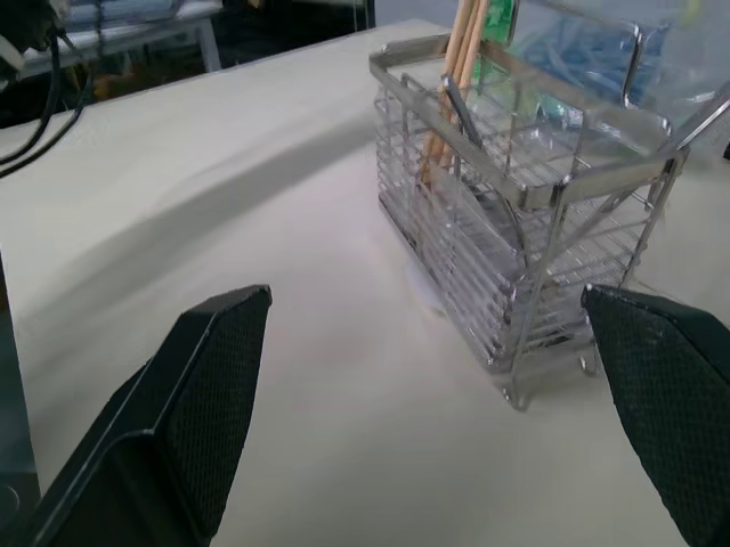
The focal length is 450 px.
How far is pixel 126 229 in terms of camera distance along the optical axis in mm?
433

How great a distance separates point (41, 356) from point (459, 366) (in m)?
0.297

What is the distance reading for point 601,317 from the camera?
0.308 ft

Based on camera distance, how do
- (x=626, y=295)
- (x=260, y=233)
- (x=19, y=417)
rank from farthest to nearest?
(x=260, y=233) > (x=19, y=417) > (x=626, y=295)

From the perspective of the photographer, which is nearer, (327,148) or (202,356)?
(202,356)

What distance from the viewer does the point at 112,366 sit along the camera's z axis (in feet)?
1.020

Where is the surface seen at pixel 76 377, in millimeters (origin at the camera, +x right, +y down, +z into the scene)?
(-193, 72, 306)

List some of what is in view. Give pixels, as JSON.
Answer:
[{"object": "thin grey handle", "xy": [455, 103]}]

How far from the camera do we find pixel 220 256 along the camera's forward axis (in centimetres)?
39.1

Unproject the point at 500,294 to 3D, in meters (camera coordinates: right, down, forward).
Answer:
(0.079, 0.012, 0.251)

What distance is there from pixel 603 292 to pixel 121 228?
44.6 centimetres

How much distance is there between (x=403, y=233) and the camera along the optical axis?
1.253 feet

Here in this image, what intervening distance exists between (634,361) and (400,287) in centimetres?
26.6

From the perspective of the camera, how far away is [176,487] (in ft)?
0.198

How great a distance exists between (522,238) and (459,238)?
3.07 inches

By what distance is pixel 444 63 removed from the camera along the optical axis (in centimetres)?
32.4

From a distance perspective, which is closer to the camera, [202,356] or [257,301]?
[202,356]

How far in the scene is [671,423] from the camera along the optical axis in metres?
0.072
